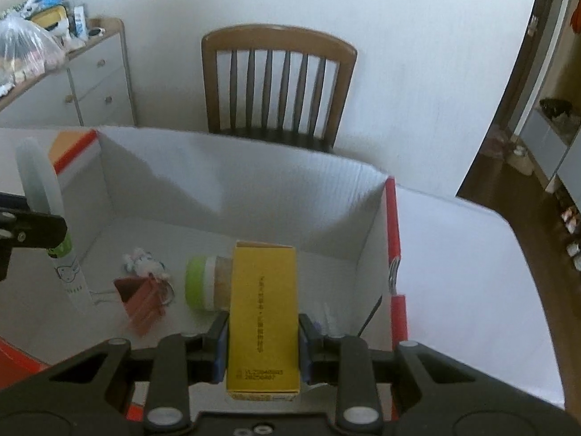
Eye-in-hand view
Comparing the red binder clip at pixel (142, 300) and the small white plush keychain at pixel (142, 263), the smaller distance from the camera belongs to the red binder clip.
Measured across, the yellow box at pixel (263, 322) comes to 27 mm.
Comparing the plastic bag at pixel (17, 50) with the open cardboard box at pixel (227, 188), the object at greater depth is the plastic bag.
